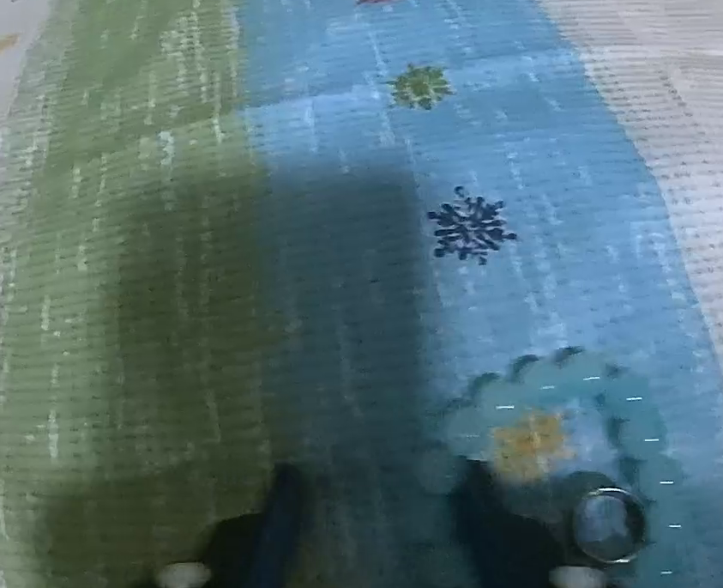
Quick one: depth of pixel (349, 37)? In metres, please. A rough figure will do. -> About 0.18 m from the camera.
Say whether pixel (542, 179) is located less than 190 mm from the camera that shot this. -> yes
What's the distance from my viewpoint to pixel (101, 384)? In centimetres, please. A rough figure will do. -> Around 13 cm.
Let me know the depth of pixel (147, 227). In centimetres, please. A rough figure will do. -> The depth is 15 cm.
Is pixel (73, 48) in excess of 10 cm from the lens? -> yes
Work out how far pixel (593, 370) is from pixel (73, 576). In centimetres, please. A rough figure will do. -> About 14 cm.
